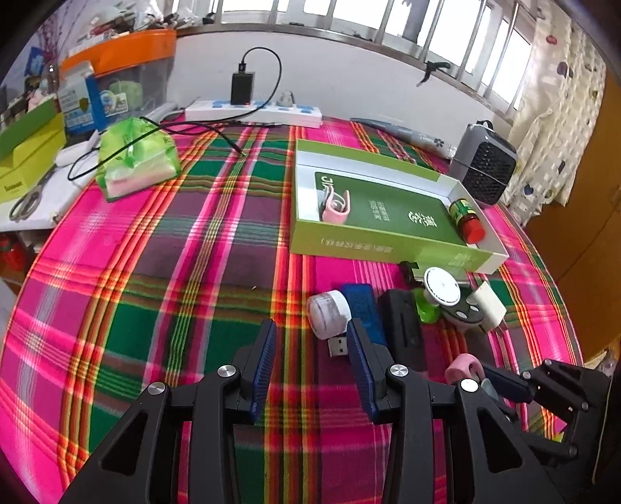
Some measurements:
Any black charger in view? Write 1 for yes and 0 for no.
1
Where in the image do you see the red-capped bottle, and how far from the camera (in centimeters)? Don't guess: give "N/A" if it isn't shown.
column 468, row 219, 23.8 cm
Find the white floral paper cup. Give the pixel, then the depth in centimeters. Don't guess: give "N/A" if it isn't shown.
N/A
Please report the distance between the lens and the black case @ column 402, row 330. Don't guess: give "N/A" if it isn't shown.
Approximately 13.9 cm.
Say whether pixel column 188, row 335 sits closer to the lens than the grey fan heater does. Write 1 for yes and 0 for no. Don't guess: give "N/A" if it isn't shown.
1
